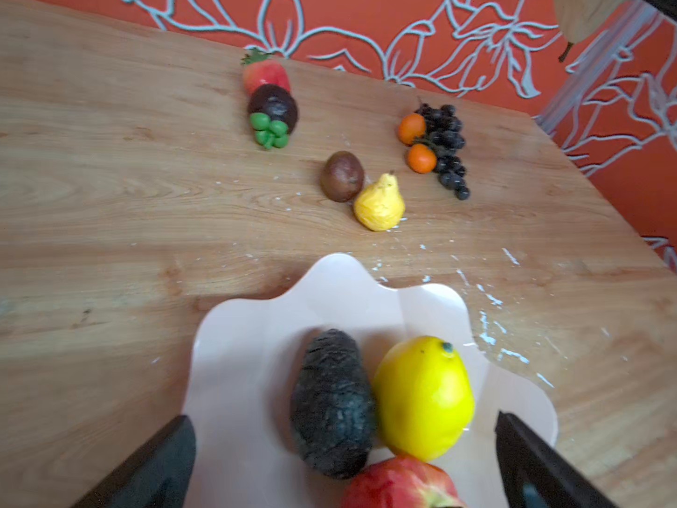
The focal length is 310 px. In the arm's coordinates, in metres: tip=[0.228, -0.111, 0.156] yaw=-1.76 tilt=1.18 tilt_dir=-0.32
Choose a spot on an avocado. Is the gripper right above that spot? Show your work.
Avocado: at (332, 403)
Where the gripper would land: (272, 484)
Offset right in the picture ≈ 0.023 m
Offset up in the picture ≈ 0.033 m
Picture right, in the arm's axes = (cos(yaw), sin(yaw)) = (cos(-1.76), sin(-1.76)) = (-0.188, -0.982)
Picture up, in the arm's axes = (-sin(yaw), cos(yaw)) = (0.982, -0.188)
Move = offset right × picture right + offset up × picture up = 0.023 × (-0.188, -0.982) + 0.033 × (0.982, -0.188) = (0.028, -0.029) m
Target = tip + move = (0.228, -0.111) + (0.028, -0.029) = (0.256, -0.140) m
Length of the move = √(0.028² + (-0.029)²) = 0.040 m
Lined up (within 0.02 m)? 0.040 ≥ 0.02, so no
